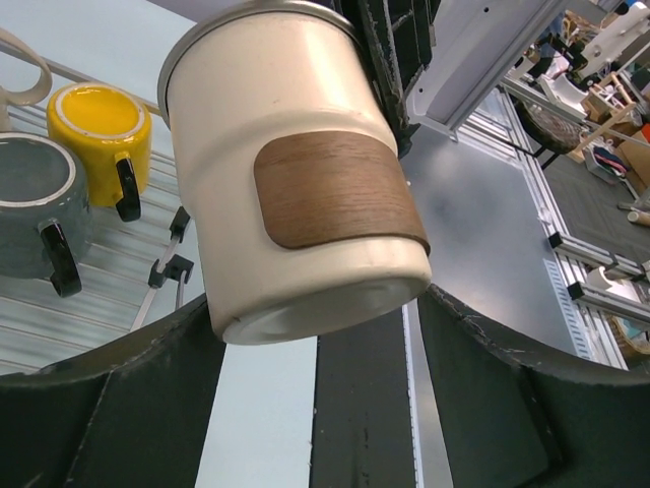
- the spot at (255, 404) z-depth: 0.393 m.
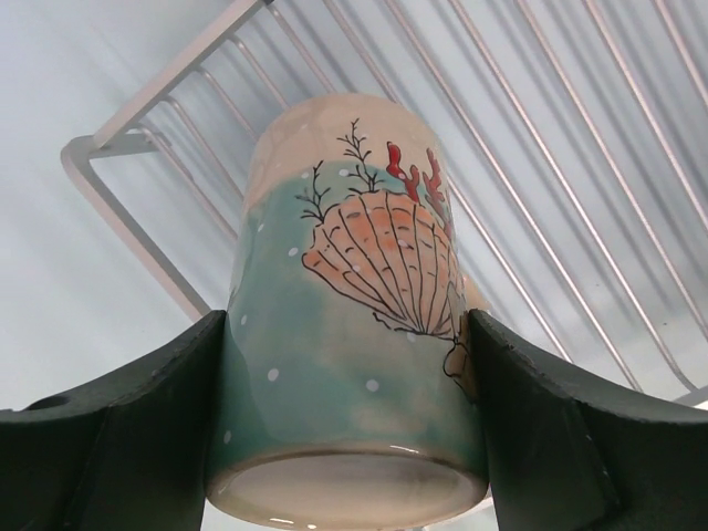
- the spot at (586, 349) z-depth: 0.293 m.
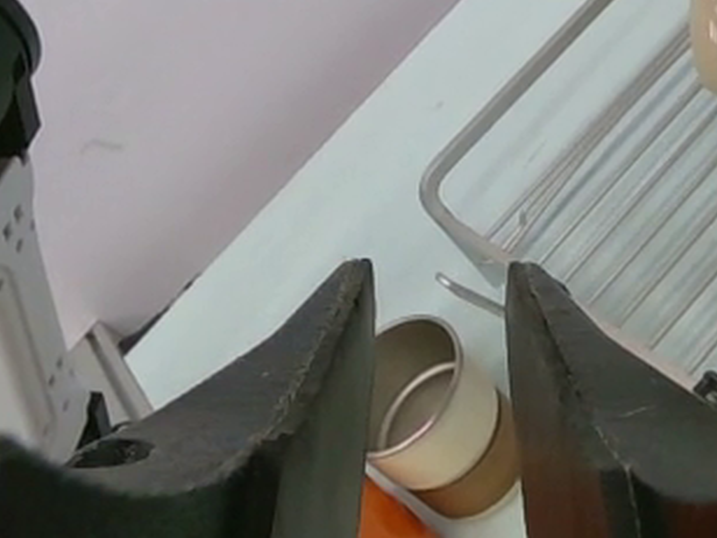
- the spot at (403, 532) z-depth: 0.435 m.
